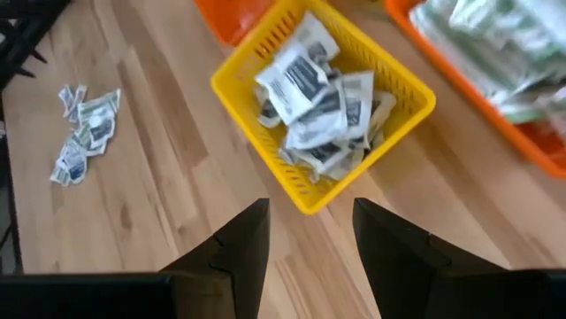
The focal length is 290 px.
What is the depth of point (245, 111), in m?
0.258
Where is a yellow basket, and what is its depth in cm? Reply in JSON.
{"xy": [363, 56], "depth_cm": 21.8}
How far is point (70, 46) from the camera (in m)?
0.504
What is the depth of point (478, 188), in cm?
20.4
